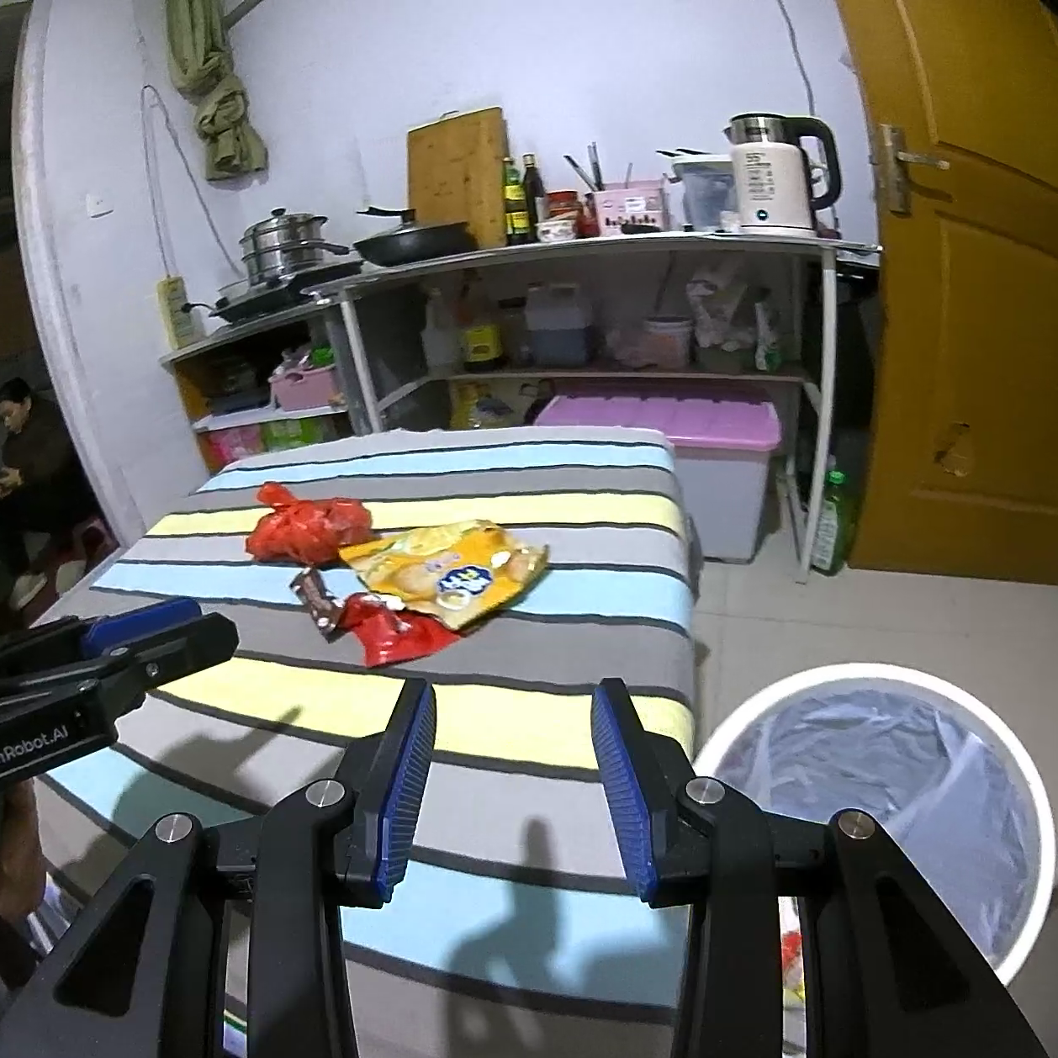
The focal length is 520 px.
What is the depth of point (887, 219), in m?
0.585
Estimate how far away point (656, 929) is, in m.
0.150
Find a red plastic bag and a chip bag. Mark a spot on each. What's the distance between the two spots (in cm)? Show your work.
Red plastic bag: pixel (304, 533), depth ≈ 37.1 cm
Chip bag: pixel (450, 571), depth ≈ 34.8 cm
Gap in the image plane ≈ 11.9 cm
Depth gap = 37.1 - 34.8 = 2.3 cm
Distance = √(gap in the image plane² + depth gap²) = √(11.9² + 2.3²) = 12.1 cm
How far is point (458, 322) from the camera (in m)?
1.254
